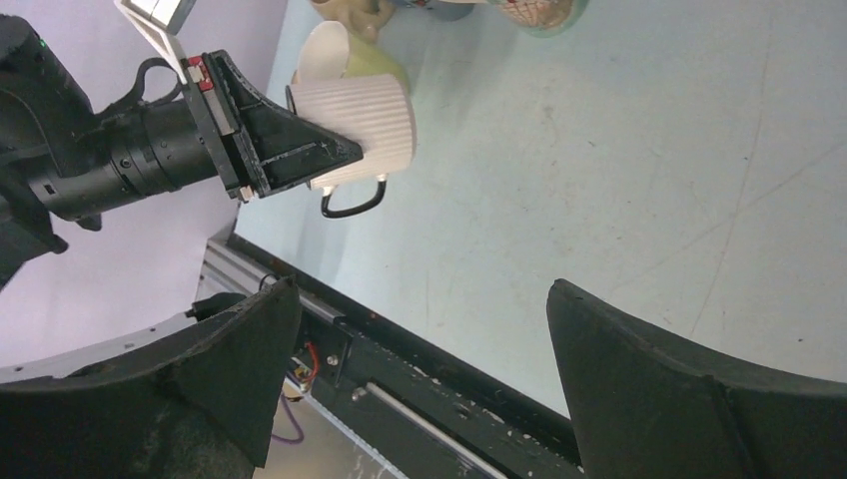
### Work out how far the gripper fingertips are from the held cup located at (365, 120). Give it in cm. Tell me briefly.
Looks like 22.8 centimetres.

